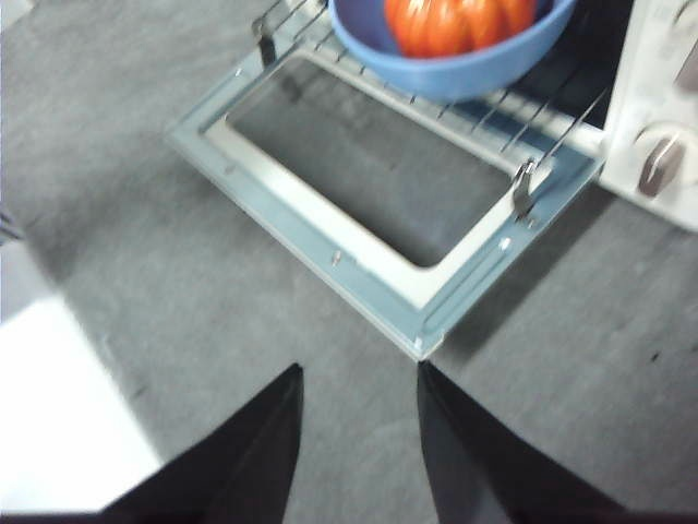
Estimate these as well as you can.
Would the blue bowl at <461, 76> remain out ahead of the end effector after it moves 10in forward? Nope
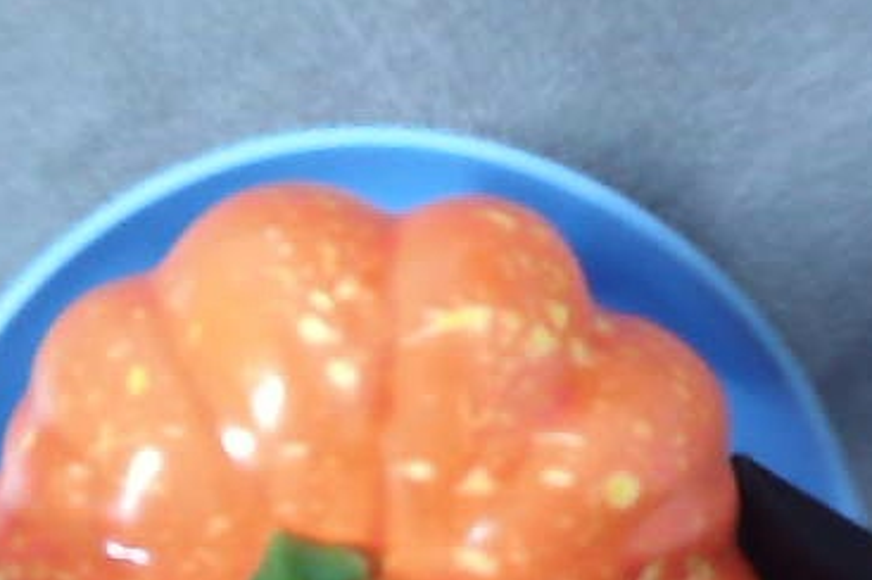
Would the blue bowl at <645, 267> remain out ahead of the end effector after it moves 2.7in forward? Nope
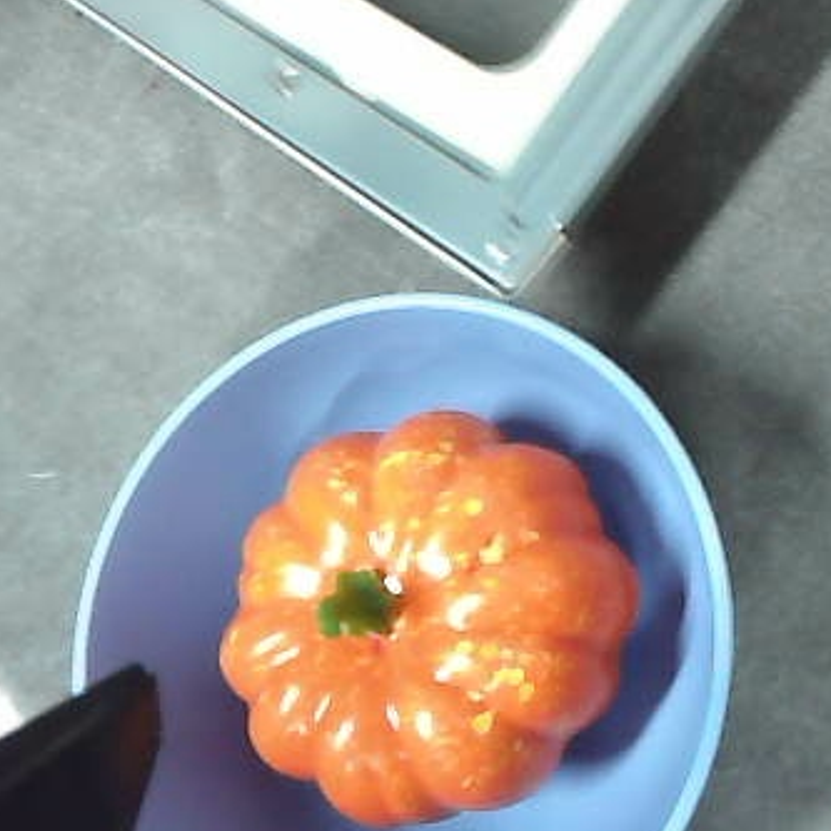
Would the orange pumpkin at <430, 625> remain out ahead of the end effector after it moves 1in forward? Yep
